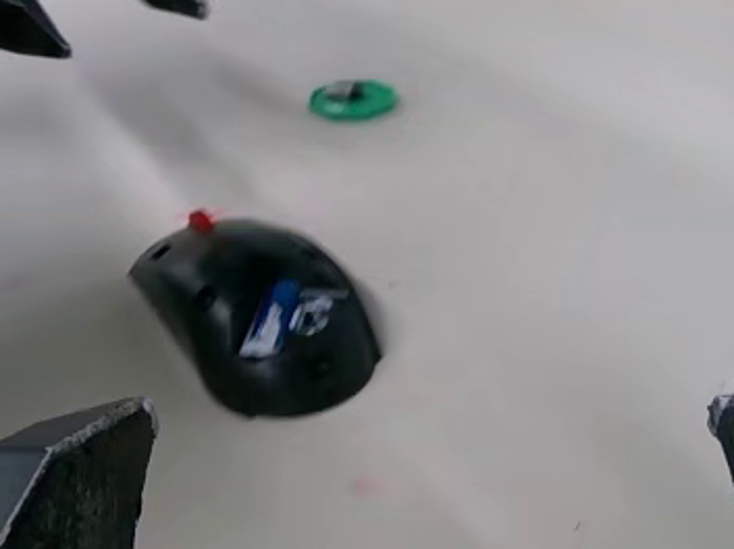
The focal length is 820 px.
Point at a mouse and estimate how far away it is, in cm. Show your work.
Location: (260, 306)
Endpoints: (192, 360), (336, 261)
Apparent size = √((336 - 192)² + (360 - 261)²) = 175 px
Actual size ≈ 5.9 cm
Distance from the camera = focal length · actual size / apparent size = 820 · 5.9 / 175 = 27.6 cm
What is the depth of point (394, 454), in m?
0.236
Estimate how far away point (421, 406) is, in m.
0.251
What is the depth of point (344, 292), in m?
0.269
